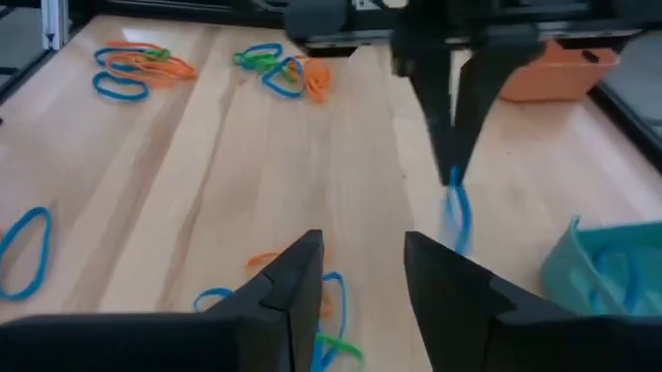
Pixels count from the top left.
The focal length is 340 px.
Input: Along the approach axis only, how far from the fingertips to the orange basket @ x=562, y=75? In inches, please.
Output: 13.5 in
Input: Which way, and how far, should the hand shift sideways to be centered on the orange basket @ x=562, y=75? In inches, please.
Output: 10.9 in right
Input: Along the gripper's forward direction, how far do the fingertips have left to the corner teal basket @ x=575, y=287? In inches, please.
Output: 3.8 in
Input: How much should the hand move up or down, in its own frame, to line up with the corner teal basket @ x=575, y=287? In inches, please.
Output: 3.6 in down
Input: need the TCP aimed at the orange basket @ x=562, y=75, camera frame up or down?
Output: Up
Input: hmm, the corner teal basket @ x=575, y=287... left of my hand or right?
Output: Right
